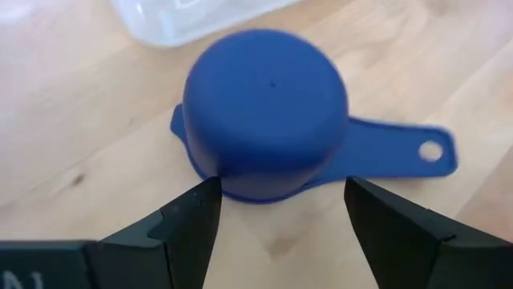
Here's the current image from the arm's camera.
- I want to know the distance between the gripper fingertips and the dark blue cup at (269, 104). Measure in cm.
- 3.7 centimeters.
